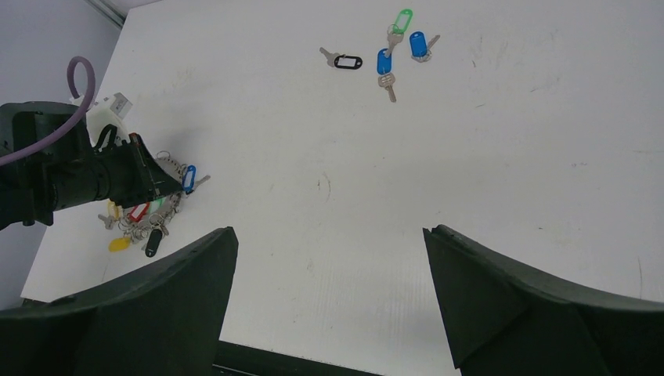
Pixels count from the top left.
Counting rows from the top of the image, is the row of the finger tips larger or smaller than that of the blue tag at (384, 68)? Larger
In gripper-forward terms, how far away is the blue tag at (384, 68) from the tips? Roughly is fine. About 0.40 m
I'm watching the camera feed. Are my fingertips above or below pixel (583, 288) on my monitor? Above
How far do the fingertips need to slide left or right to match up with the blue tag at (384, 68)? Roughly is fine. Right 0.08 m
